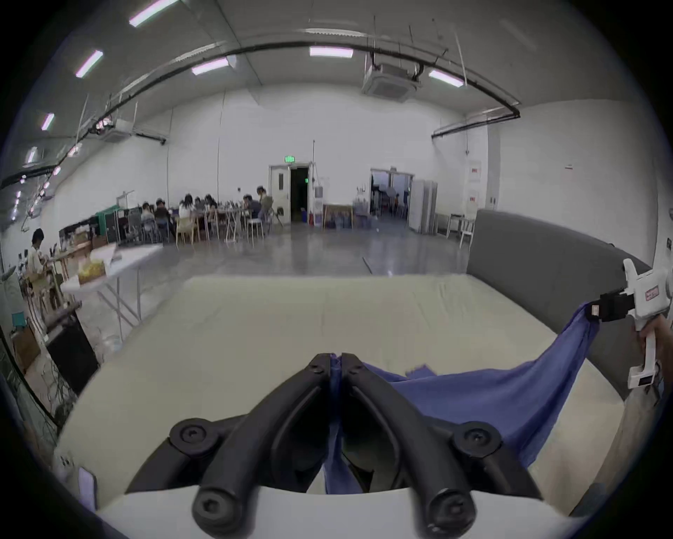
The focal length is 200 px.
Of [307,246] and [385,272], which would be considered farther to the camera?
[307,246]

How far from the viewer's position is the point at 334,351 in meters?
0.605

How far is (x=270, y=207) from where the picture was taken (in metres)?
5.026

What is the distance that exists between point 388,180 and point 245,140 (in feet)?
18.526

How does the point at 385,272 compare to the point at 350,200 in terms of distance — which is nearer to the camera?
the point at 385,272

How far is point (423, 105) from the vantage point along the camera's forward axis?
18.148 ft

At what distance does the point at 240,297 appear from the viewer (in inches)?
35.26

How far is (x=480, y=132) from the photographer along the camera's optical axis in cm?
516.2

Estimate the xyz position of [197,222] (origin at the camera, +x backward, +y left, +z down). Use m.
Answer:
(-4.240, 3.583, -1.231)

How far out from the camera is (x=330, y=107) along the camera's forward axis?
5450mm

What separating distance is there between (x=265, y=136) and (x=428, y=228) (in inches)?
257.48

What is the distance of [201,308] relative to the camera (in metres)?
0.764

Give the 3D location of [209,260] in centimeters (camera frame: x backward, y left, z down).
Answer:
(-297.1, 219.3, -16.2)

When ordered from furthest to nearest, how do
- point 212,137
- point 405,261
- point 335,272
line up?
point 212,137
point 405,261
point 335,272

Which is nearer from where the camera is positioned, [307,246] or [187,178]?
[307,246]

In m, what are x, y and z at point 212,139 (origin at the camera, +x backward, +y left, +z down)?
(-5.294, 4.524, -4.770)

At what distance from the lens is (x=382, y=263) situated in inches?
127.79

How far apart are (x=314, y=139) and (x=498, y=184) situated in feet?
23.502

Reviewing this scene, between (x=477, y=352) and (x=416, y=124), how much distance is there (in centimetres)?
832.8

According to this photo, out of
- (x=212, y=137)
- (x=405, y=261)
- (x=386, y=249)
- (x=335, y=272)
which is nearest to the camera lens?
(x=335, y=272)

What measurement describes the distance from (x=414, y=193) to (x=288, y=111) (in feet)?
17.726

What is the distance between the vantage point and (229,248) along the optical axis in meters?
3.707

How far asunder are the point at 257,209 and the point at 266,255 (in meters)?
1.989
